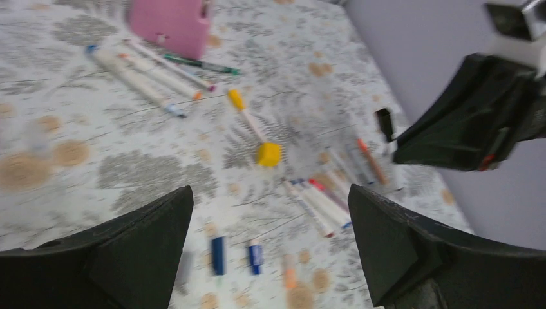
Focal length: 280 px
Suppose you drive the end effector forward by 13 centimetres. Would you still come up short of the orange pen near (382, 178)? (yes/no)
yes
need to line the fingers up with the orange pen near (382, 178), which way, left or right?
right
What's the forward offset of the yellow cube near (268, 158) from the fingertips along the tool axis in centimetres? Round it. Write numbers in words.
sixteen centimetres
